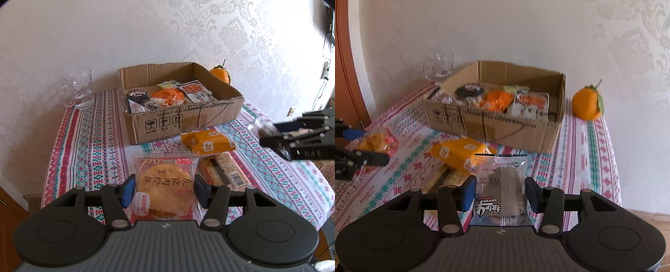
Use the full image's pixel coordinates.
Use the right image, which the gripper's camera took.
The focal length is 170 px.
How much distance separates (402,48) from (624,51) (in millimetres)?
764

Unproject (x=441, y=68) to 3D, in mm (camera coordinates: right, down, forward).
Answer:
(-188, -209, 465)

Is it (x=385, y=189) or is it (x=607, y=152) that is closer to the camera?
(x=385, y=189)

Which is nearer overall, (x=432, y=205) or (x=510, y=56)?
(x=432, y=205)

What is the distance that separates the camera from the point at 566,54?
387mm

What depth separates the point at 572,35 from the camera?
1.152 ft

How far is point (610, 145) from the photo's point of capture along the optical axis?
31.3cm

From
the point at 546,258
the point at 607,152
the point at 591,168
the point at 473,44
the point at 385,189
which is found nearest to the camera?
the point at 546,258

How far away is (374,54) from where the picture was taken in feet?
1.88

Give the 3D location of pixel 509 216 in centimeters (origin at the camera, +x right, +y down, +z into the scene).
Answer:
(0.5, 5.6, 10.8)

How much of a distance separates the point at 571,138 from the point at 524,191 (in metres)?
0.24

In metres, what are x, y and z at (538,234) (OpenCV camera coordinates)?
(0.013, 0.037, 0.054)

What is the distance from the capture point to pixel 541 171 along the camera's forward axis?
255 mm

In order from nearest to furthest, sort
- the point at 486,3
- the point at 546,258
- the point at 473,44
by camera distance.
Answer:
the point at 546,258, the point at 486,3, the point at 473,44

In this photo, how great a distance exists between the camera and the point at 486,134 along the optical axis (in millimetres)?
282

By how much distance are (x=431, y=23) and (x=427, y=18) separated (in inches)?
1.14

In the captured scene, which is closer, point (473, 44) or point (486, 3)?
point (486, 3)

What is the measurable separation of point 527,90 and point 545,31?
0.565 ft

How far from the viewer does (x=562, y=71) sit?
1.380 feet

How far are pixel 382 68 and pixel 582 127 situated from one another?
86.5 centimetres

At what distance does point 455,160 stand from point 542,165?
0.452 feet

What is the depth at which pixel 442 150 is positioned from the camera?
0.22 metres

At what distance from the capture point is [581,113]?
37.1cm
